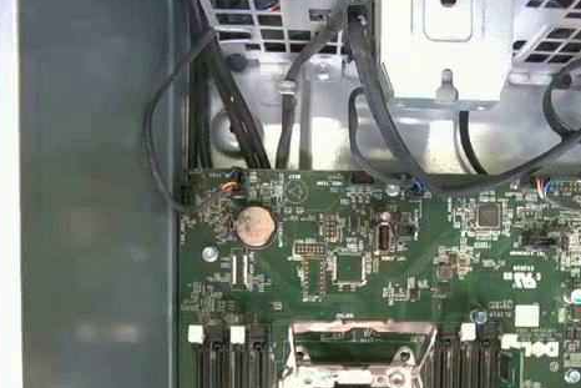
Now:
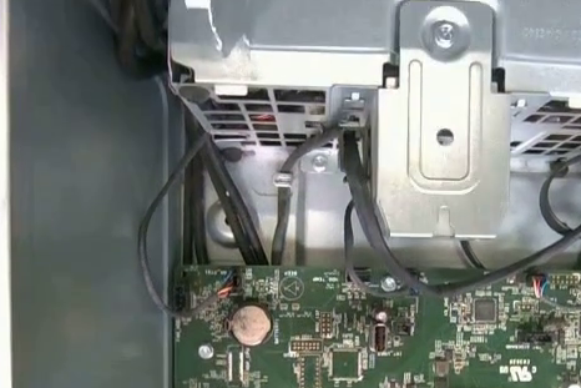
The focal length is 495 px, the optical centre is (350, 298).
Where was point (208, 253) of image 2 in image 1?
[213, 162]
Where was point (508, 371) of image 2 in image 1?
[512, 277]
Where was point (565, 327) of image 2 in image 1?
[569, 234]
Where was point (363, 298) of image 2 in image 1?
[367, 202]
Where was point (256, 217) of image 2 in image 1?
[260, 126]
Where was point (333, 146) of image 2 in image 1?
[337, 50]
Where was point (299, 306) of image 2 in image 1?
[303, 209]
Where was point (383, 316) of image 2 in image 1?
[387, 216]
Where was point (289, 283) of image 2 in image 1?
[293, 186]
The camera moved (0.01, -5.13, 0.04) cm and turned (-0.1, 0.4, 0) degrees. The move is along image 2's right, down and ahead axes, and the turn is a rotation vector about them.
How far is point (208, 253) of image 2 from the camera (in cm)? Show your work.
Match in image 1: (213, 162)
Lens distortion: small
Without the rotation = (213, 162) rotated by (0.1, -0.4, 0) degrees = (209, 161)
Disparity in y = 161 − 253 = -92 px
Pixels from centre = 161 − 298 = -137 px
Depth = (focal length × move down − pixels from centre × move ahead) / disparity = (495 × (-5.13) − (-137) × 0.04) / (-92) = (-2539.35 − (-5.48)) / (-92) = -2533.87 / (-92) = 27.5 cm
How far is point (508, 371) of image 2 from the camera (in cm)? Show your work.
Match in image 1: (512, 277)
Lens distortion: small
Without the rotation = (512, 277) rotated by (0.1, -0.4, 0) degrees = (508, 276)
Disparity in y = 276 − 371 = -95 px
Pixels from centre = 276 − 298 = -22 px
Depth = (focal length × move down − pixels from centre × move ahead) / disparity = (495 × (-5.13) − (-22) × 0.04) / (-95) = (-2539.35 − (-0.88)) / (-95) = -2538.47 / (-95) = 26.7 cm
